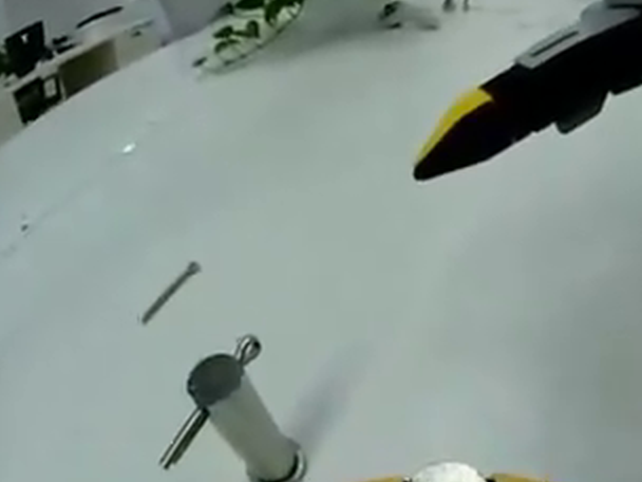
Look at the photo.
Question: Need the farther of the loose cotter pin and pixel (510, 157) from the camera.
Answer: Pixel (510, 157).

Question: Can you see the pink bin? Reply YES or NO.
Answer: NO.

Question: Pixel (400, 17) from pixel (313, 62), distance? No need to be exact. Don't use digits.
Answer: Twenty-seven centimetres.

